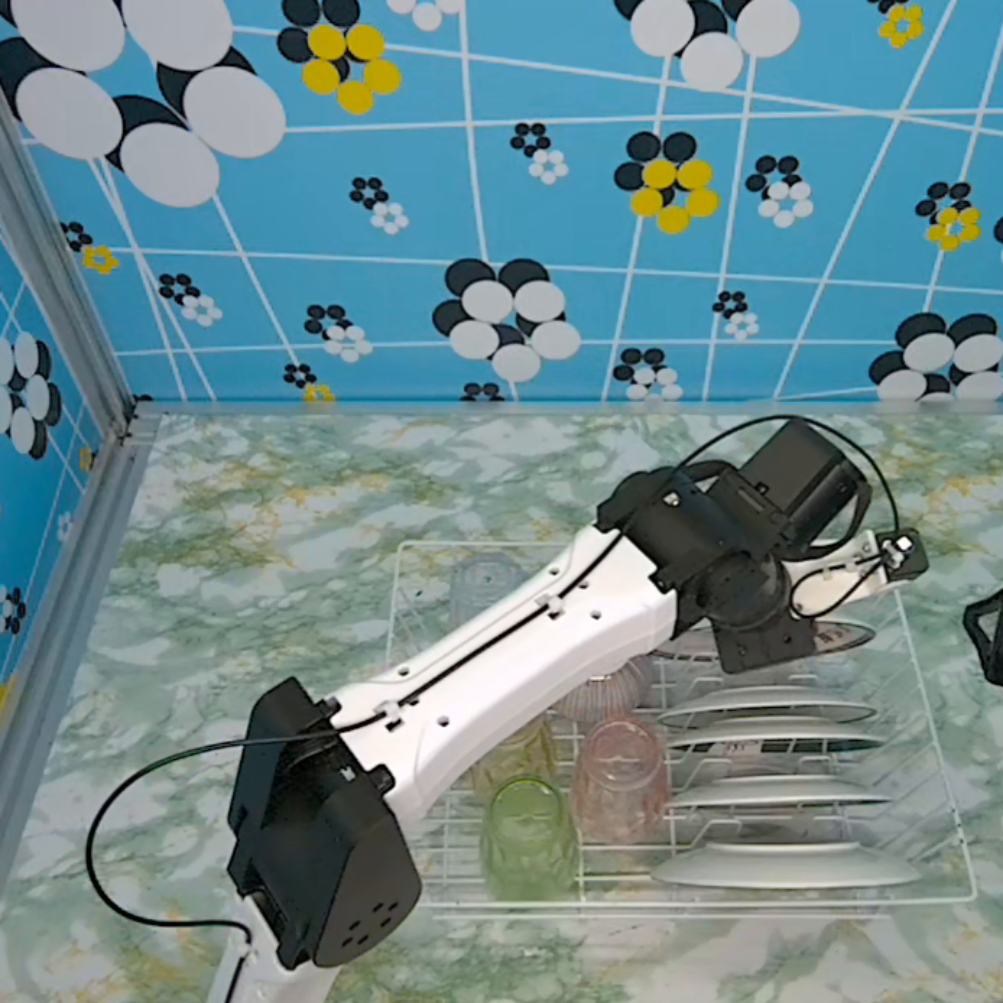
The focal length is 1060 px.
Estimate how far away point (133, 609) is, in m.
1.06
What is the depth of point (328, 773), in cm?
55.7
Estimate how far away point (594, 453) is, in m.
1.19
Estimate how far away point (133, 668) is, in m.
1.02
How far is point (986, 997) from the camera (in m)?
0.83
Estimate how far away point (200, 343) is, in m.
1.20
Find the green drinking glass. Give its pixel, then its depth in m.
(525, 860), 0.795 m
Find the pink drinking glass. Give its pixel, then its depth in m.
(609, 788), 0.822 m
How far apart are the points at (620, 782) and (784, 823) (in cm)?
17.4
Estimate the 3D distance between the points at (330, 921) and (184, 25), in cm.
77.6
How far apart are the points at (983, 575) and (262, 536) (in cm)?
74.5
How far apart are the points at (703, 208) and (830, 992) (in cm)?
72.7
